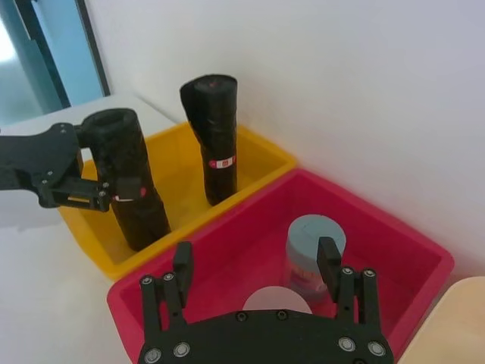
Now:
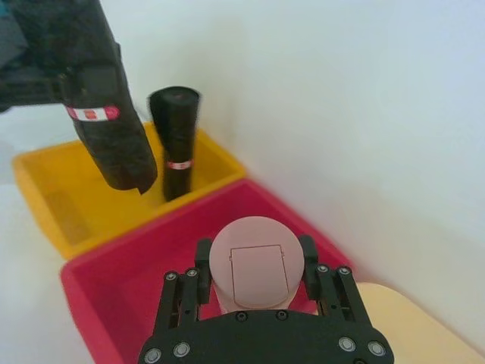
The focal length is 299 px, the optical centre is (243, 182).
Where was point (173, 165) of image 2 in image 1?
[215, 164]
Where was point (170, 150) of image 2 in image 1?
[210, 147]
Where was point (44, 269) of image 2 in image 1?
[93, 293]
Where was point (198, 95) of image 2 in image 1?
[234, 80]
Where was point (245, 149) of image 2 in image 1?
[292, 136]
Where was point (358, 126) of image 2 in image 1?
[441, 77]
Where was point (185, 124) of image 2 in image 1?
[223, 115]
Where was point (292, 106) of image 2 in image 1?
[346, 72]
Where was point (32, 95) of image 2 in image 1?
moved
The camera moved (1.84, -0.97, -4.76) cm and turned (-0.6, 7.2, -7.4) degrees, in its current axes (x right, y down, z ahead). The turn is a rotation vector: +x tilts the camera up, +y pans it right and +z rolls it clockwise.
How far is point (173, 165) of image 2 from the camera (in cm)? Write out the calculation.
Same point in image 1: (215, 164)
Lens distortion: small
Corrected for the turn = (215, 164) rotated by (0.6, -7.2, 7.4) degrees = (179, 154)
Parallax in y = 154 - 165 = -11 px
Pixels from centre = 154 - 182 = -28 px
Depth = (focal length · move down - pixels from centre · move ahead) / parallax = (299 · (-0.97) - (-28) · (-4.76)) / (-11) = (-290.03 - 133.28) / (-11) = -423.31 / (-11) = 38.5 cm
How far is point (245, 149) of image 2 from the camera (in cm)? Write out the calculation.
Same point in image 1: (292, 136)
Lens distortion: small
Corrected for the turn = (292, 136) rotated by (0.6, -7.2, 7.4) degrees = (260, 138)
Parallax in x = 260 - 245 = 15 px
Pixels from centre = 260 - 243 = 17 px
Depth = (focal length · move right - pixels from centre · move ahead) / parallax = (299 · 1.84 - 17 · (-4.76)) / 15 = (550.16 - (-80.92)) / 15 = 631.08 / 15 = 42.1 cm
